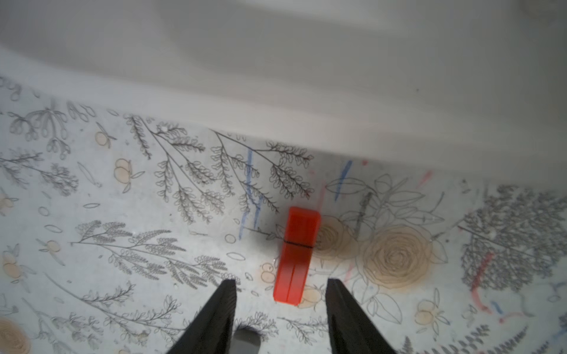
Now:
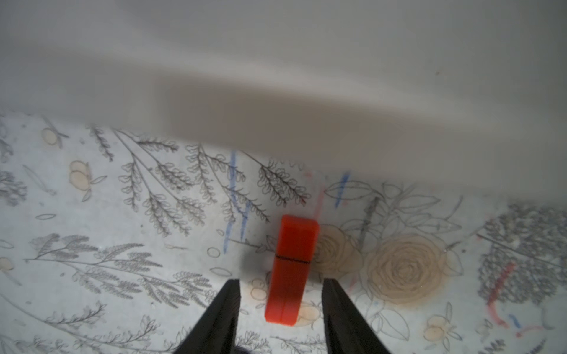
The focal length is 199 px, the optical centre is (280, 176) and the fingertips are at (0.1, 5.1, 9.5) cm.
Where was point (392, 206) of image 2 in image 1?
[383, 200]
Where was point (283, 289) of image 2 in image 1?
[289, 272]
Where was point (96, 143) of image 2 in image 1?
[138, 144]
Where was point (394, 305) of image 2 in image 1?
[388, 289]
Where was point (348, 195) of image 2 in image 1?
[345, 190]
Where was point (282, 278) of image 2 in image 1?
[288, 263]
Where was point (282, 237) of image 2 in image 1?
[289, 226]
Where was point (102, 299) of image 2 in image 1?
[132, 279]
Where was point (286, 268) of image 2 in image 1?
[292, 254]
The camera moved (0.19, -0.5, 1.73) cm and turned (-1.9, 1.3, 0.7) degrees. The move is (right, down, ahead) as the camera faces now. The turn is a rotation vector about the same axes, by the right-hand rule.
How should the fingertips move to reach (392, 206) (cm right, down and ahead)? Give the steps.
In image 1: (383, 200)
Lens distortion: small
Without the rotation = (383, 200) rotated by (1.9, -1.3, -0.7) degrees = (377, 192)
Shift in x = 377 - 392 = -15 px
Pixels from centre = 377 - 280 = 97 px
Depth = (focal length · move right - pixels from centre · move ahead) / shift = (199 · 0.19 - 97 · 1.73) / (-15) = (37.81 - 167.81) / (-15) = -130 / (-15) = 8.7 cm
Right of the camera = (x - centre x) · depth / focal length = (392 - 280) · 8.7 / 199 = 4.9 cm
Down from the camera = (y - centre y) · depth / focal length = (206 - 176) · 8.7 / 199 = 1.3 cm
Offset = (right, down, depth) - fingertips = (4.9, 1.3, 8.7) - (0.1, 5.1, 9.5) = (4.8, -3.8, -0.8) cm
Would the fingertips close on that exact spot? no
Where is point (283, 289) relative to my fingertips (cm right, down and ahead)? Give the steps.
In image 1: (289, 272)
Lens distortion: small
Without the rotation = (289, 272) rotated by (1.9, -1.3, -0.7) degrees = (285, 264)
Shift in y = 264 - 289 = -25 px
Pixels from centre = 264 - 176 = 88 px
Depth = (focal length · move down - pixels from centre · move ahead) / shift = (199 · (-0.5) - 88 · 1.73) / (-25) = (-99.5 - 152.24) / (-25) = -251.74 / (-25) = 10.1 cm
Right of the camera ≈ 0.2 cm
Down from the camera ≈ 5.3 cm
Offset = (right, down, depth) - fingertips = (0.2, 5.3, 10.1) - (0.1, 5.1, 9.5) = (0.1, 0.2, 0.6) cm
Would the fingertips close on that exact spot? yes
